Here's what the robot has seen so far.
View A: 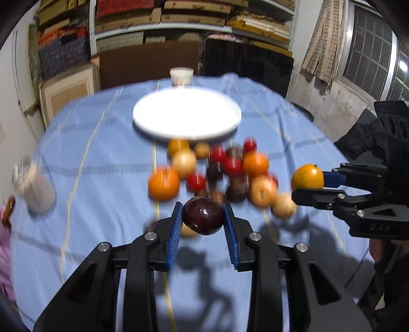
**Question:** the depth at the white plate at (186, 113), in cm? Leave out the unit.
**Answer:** 37.5

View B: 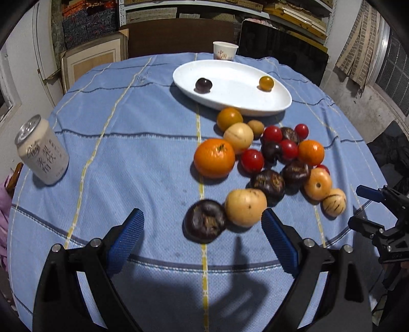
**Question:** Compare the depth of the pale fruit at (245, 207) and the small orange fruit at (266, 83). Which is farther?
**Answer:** small orange fruit

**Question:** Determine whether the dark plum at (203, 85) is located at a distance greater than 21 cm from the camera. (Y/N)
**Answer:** Y

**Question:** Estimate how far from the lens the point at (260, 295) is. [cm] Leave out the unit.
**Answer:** 11.0

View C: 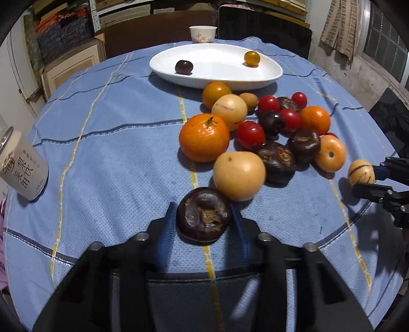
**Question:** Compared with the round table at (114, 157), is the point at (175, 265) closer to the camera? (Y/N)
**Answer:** Y

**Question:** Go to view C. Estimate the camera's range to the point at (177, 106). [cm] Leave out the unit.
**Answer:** 20.3

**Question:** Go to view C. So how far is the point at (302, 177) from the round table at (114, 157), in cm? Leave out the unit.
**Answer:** 20.4

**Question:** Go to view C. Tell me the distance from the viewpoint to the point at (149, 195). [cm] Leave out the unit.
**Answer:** 13.2

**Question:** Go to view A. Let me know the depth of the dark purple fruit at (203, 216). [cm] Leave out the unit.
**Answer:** 9.9

